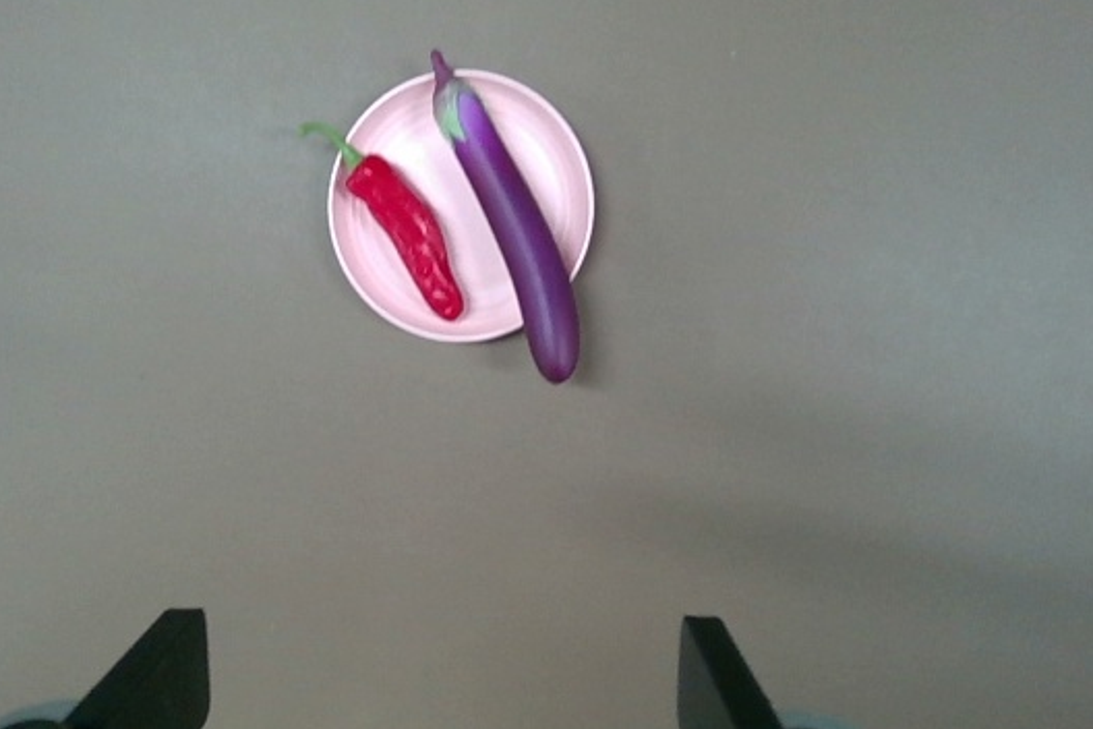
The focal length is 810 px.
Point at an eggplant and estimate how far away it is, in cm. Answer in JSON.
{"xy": [526, 245], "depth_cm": 56.1}
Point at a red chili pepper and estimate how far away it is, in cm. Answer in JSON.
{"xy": [375, 183], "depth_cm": 58.9}
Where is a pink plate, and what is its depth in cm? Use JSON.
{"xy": [398, 131], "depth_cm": 60.7}
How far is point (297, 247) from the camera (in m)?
0.63
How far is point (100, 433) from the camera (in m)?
0.66
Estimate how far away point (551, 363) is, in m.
0.56
